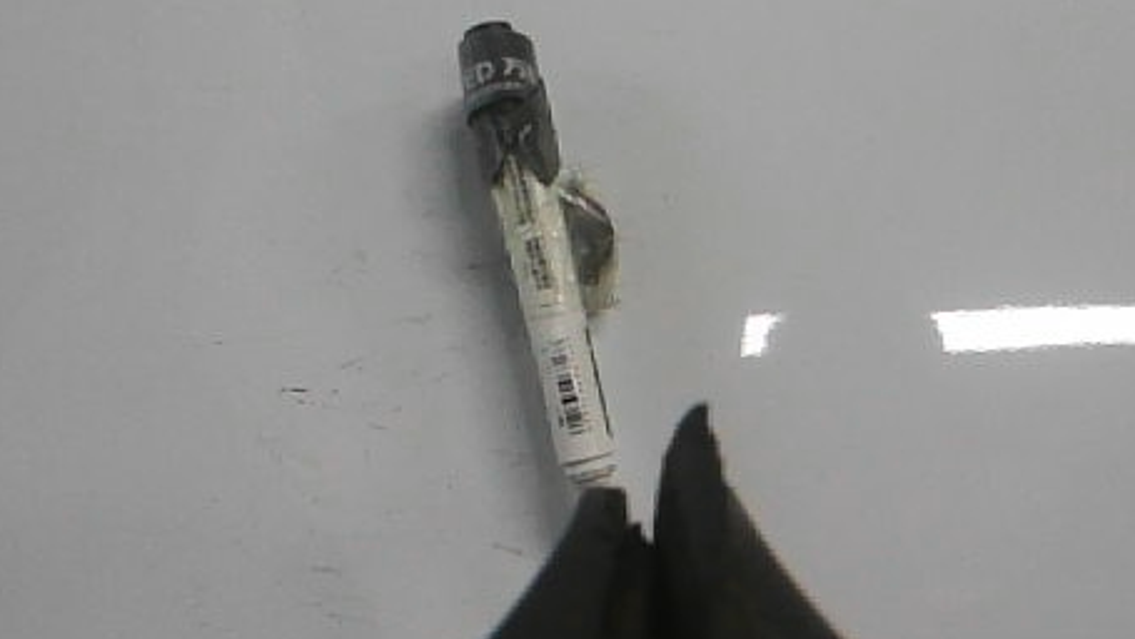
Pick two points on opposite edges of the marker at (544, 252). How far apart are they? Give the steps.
Real size ≈ 1.6 cm
Edges: (509, 260), (572, 246)
Size in pixels = √((572 − 509)² + (260 − 246)²) = 65 px
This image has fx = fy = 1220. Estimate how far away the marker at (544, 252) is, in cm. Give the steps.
Distance from the camera = focal length × real size / size in pixels = 1220 × 1.6 / 65 = 30.0 cm
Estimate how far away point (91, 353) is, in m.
0.325
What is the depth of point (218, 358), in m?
0.325
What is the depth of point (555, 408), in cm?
30.4
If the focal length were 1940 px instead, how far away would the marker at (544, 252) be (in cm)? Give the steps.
Distance from the camera = focal length × real size / size in pixels = 1940 × 1.6 / 65 = 47.8 cm
